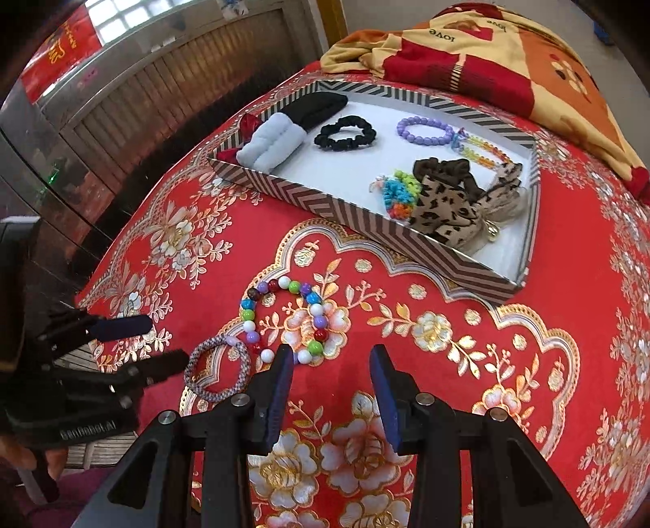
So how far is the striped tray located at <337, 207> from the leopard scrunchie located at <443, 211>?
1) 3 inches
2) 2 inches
1
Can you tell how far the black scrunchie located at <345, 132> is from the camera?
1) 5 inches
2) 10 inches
2
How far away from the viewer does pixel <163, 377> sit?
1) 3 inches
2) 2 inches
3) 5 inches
3
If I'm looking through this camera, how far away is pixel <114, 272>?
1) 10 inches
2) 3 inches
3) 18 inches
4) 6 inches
1
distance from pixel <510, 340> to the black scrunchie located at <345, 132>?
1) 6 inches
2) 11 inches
2
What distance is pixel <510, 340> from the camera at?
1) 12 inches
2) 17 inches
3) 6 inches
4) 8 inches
3
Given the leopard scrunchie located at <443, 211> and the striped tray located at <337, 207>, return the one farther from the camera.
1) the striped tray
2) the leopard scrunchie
1
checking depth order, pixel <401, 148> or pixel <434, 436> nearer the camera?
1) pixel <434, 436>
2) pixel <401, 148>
1
